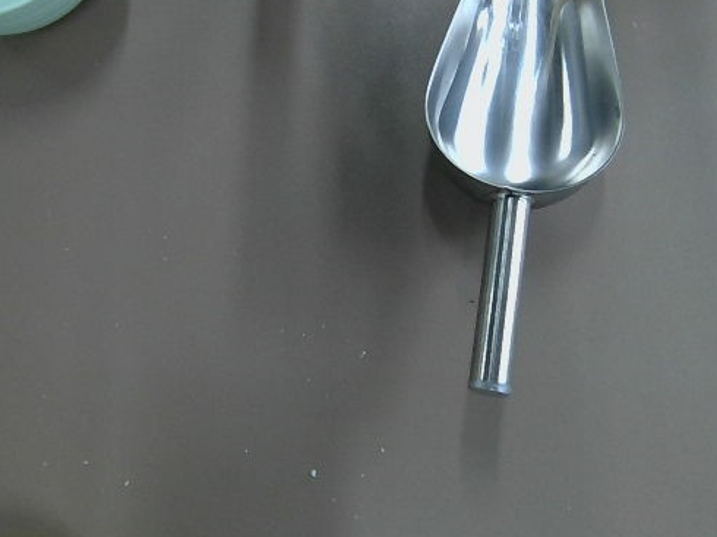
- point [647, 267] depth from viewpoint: 364 millimeters
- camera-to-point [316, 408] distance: 354 millimeters
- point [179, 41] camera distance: 393 millimeters
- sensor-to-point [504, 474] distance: 347 millimeters
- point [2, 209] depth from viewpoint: 377 millimeters
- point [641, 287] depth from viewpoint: 362 millimeters
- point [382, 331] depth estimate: 361 millimeters
